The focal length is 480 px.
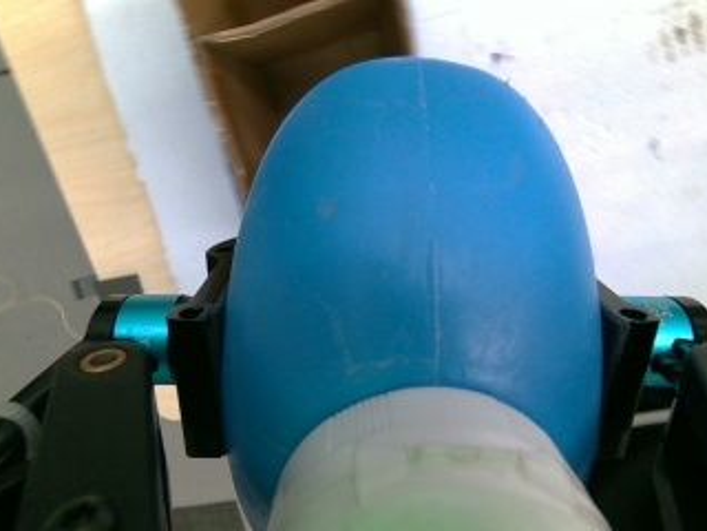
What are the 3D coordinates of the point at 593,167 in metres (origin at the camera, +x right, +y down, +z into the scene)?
(0.193, -0.079, 0.387)

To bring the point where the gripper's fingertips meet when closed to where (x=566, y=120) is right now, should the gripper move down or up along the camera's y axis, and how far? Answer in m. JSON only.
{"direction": "up", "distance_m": 0.121}

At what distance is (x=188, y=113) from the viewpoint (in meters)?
0.390

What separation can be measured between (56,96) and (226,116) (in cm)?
25.1

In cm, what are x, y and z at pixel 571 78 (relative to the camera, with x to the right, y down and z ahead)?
(16.7, -14.3, 36.8)

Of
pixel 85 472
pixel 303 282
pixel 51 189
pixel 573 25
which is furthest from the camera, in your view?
pixel 51 189

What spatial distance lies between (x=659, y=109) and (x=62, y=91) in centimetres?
47.9

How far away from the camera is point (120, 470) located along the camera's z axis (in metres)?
0.053

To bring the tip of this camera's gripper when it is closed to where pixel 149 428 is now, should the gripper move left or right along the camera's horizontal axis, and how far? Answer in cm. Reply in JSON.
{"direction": "left", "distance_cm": 3.4}

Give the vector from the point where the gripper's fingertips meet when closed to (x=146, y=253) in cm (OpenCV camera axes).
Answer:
(-19.4, -1.8, 31.4)

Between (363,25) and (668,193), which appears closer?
(363,25)

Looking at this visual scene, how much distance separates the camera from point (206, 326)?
7.9cm

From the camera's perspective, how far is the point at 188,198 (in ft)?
1.344

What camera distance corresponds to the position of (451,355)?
0.222 ft

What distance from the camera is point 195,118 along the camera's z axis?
0.391 metres

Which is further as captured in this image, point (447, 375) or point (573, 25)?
point (573, 25)

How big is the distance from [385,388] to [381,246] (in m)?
0.020

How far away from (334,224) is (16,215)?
142.8 cm

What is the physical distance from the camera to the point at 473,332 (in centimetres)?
6.9

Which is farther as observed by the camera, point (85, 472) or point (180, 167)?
point (180, 167)

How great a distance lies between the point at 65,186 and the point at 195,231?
0.395ft

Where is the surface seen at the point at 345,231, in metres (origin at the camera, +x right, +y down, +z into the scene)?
(-0.001, -0.005, 0.073)

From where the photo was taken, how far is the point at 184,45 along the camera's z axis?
376 mm

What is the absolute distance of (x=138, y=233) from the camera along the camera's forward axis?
422mm

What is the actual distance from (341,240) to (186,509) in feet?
4.794

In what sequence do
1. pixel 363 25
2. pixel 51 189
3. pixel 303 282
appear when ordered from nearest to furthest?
1. pixel 303 282
2. pixel 363 25
3. pixel 51 189

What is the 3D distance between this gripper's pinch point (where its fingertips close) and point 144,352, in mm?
57
